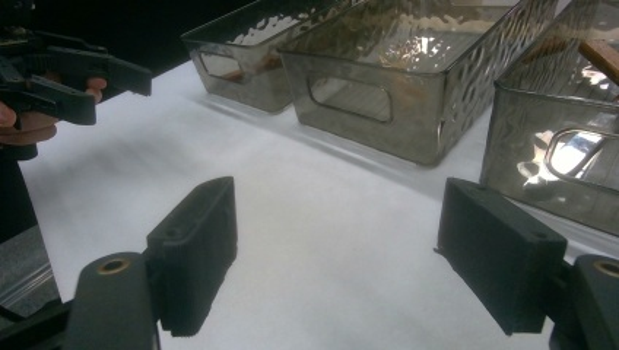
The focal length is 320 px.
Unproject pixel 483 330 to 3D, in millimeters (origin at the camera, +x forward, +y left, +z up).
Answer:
(153, -85, -76)

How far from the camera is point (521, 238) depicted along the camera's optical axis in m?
0.07

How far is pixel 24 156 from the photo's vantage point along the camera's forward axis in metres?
0.30

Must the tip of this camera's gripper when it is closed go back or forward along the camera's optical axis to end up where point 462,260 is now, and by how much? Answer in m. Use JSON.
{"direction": "back", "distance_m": 0.027}

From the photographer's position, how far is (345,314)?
173 millimetres

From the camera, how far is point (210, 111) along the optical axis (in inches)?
15.27

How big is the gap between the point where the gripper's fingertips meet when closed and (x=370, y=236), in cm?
10.5

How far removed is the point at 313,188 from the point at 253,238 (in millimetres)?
60

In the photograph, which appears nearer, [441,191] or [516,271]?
[516,271]

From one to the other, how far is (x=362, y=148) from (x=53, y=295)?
1.24m

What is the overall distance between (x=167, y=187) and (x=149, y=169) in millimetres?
45

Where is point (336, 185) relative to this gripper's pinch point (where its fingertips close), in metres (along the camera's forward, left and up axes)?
(0.136, -0.013, -0.002)

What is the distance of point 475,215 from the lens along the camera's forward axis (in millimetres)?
80

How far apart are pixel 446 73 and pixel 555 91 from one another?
0.16 m

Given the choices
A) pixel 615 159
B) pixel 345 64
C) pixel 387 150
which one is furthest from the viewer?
pixel 387 150

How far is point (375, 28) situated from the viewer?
1.219 ft

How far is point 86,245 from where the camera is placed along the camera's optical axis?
0.835 ft

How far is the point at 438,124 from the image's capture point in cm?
21.4

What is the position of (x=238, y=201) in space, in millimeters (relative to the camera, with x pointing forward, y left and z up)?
(257, 57, -22)

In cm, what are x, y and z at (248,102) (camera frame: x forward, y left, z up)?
(36.9, 7.0, 8.4)

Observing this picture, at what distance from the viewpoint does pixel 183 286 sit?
0.214ft

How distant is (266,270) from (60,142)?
0.37 meters

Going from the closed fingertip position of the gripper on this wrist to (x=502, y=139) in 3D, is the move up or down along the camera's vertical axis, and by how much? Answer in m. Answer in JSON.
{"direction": "up", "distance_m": 0.027}

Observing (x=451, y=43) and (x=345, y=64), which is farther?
(x=451, y=43)

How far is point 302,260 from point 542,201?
149mm

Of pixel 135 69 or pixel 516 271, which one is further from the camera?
pixel 135 69

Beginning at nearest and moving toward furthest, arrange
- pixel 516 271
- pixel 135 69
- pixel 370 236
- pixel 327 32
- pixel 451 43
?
pixel 516 271 → pixel 370 236 → pixel 135 69 → pixel 327 32 → pixel 451 43
